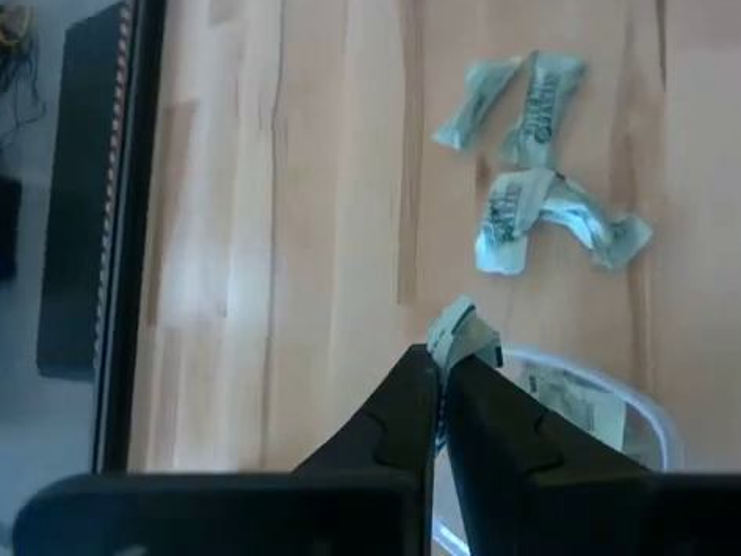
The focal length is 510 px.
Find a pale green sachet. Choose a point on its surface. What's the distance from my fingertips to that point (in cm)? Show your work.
Where the fingertips would meet: pixel (440, 367), depth ≈ 11.0 cm
Pale green sachet: pixel (556, 69), depth ≈ 23.7 cm
Forward = object depth − fingertip depth = 23.7 − 11.0 = 12.7 cm
Right of the fingertips ≈ 6.7 cm
Down from the fingertips ≈ -11.7 cm
Distance = √(forward² + right² + down²) = √(12.7² + 6.7² + (-11.7)²) = 18.5 cm
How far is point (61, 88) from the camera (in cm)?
215.0
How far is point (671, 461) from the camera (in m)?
0.202
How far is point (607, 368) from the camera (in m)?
0.222
